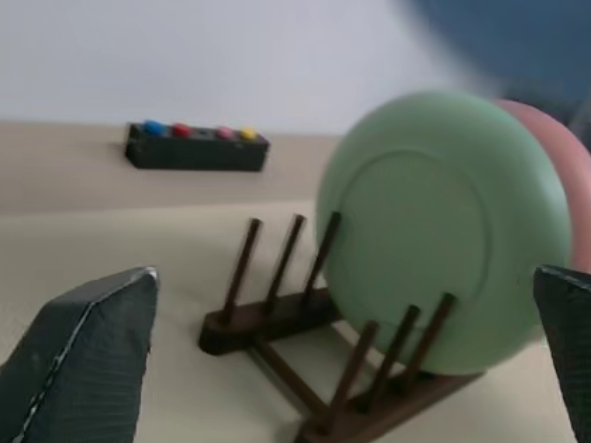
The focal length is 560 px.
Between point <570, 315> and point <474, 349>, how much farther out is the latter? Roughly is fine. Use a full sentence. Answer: With point <570, 315> set to zero depth, point <474, 349> sits at 0.23 meters.
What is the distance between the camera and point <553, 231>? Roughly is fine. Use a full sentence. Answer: The camera sees point <553, 231> at a depth of 0.28 meters.
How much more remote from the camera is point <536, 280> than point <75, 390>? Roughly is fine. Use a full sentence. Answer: Along the depth axis, point <536, 280> lies beyond point <75, 390> by 0.04 meters.
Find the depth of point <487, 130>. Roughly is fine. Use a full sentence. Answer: The picture puts point <487, 130> at a depth of 0.29 meters.
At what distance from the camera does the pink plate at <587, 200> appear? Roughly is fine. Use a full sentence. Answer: The depth of the pink plate at <587, 200> is 0.32 meters.
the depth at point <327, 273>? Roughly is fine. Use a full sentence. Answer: The picture puts point <327, 273> at a depth of 0.38 meters.
